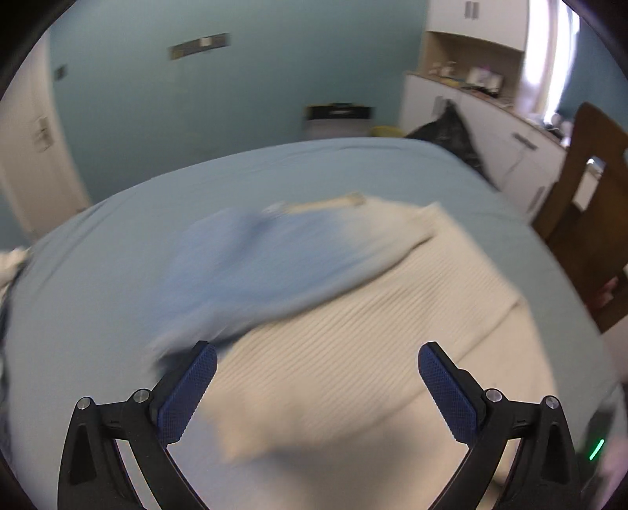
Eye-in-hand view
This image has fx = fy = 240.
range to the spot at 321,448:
8.1 inches
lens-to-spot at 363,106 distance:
47.0 inches
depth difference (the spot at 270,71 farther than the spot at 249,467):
31.6 inches
